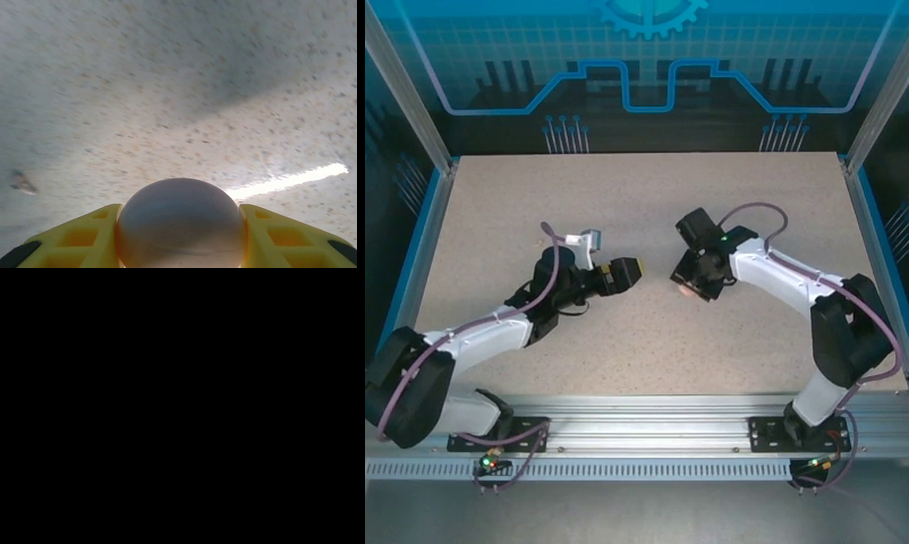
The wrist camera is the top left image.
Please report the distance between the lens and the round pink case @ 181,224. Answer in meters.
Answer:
0.072 meters
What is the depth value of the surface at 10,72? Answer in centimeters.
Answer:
19.8 centimeters
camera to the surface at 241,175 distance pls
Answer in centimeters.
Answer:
16.0 centimeters
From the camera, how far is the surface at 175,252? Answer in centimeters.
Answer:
7.2 centimeters
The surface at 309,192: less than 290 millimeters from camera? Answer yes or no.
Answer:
yes
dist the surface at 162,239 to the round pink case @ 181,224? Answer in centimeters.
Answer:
0.8 centimeters
